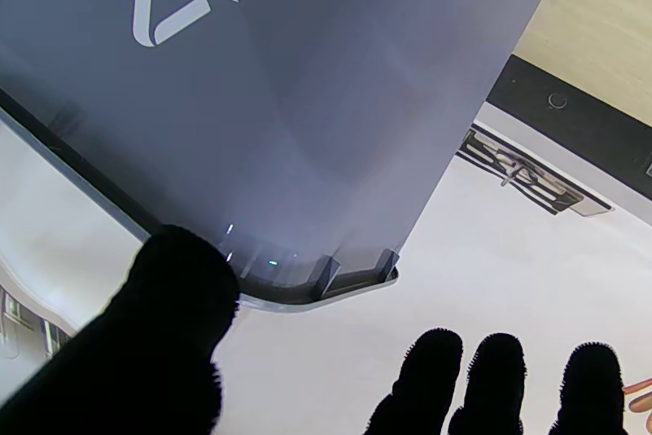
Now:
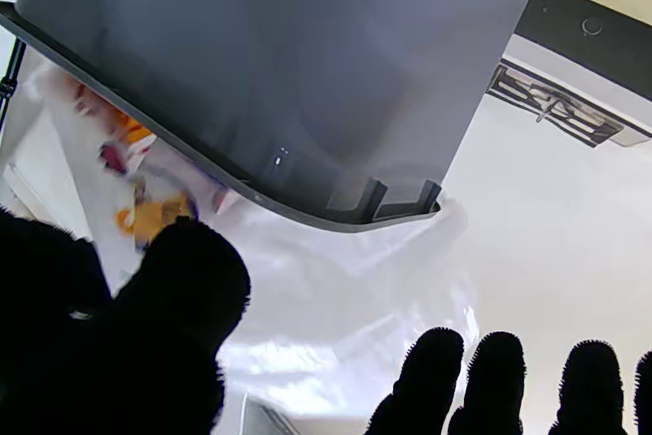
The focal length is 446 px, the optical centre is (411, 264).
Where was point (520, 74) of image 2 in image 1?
[488, 139]
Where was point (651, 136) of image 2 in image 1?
[609, 208]
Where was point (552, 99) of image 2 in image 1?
[517, 165]
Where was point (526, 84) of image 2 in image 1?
[492, 148]
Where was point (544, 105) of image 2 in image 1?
[509, 170]
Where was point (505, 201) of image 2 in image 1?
[468, 260]
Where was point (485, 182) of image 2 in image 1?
[449, 240]
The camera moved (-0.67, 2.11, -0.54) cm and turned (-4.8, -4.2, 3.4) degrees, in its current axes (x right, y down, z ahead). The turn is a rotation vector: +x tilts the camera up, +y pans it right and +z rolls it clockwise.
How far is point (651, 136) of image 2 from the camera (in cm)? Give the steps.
Same point in image 1: (609, 208)
Lens distortion: small
Corrected for the turn = (609, 208) rotated by (4.8, 4.2, -3.4) degrees = (648, 153)
Disparity in y = 153 − 136 = 17 px
Pixels from centre = 153 − 264 = -111 px
Depth = (focal length × move down − pixels from centre × move ahead) / disparity = (446 × 2.11 − (-111) × (-0.54)) / 17 = (941.06 − 59.94) / 17 = 881.12 / 17 = 51.8 cm
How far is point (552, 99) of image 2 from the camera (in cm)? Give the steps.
Same point in image 1: (517, 165)
Lens distortion: small
Corrected for the turn = (517, 165) rotated by (4.8, 4.2, -3.4) degrees = (548, 115)
Disparity in y = 115 − 99 = 16 px
Pixels from centre = 115 − 264 = -149 px
Depth = (focal length × move down − pixels from centre × move ahead) / disparity = (446 × 2.11 − (-149) × (-0.54)) / 16 = (941.06 − 80.46) / 16 = 860.6 / 16 = 53.8 cm
